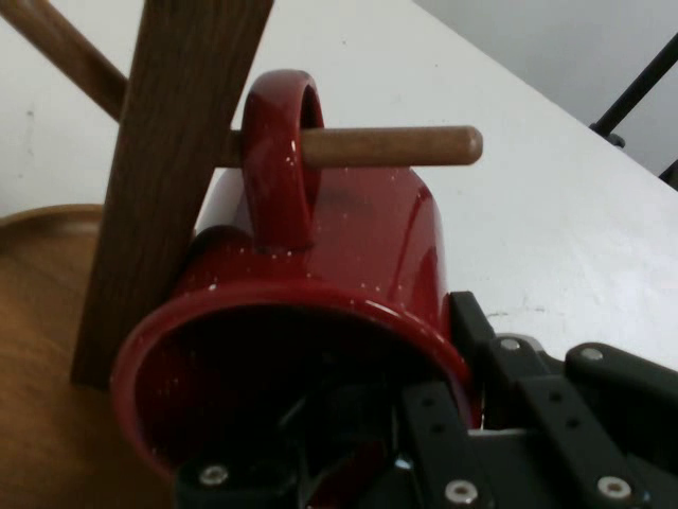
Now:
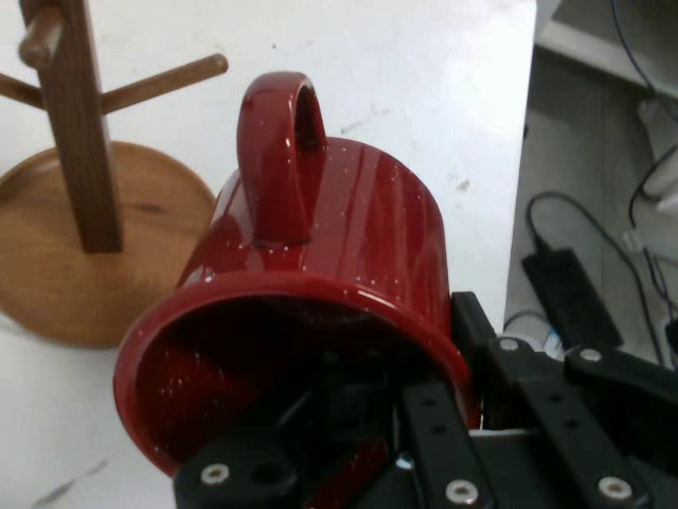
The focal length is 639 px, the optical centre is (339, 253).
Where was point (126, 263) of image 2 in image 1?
hidden
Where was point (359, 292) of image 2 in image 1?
moved
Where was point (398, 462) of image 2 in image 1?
on the gripper
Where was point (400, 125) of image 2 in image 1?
[557, 335]
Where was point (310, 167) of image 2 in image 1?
moved
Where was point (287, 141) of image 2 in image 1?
moved
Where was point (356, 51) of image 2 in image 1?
[514, 224]
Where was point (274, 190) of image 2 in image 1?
moved
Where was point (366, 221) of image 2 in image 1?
moved
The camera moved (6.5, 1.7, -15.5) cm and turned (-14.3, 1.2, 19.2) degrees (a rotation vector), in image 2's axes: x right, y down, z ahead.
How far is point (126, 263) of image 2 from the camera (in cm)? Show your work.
Match in image 1: hidden, so can't triangulate
Depth ~ 39.7 cm
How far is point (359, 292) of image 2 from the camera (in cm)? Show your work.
Match in image 1: it moved, so can't triangulate
Depth ~ 13.4 cm
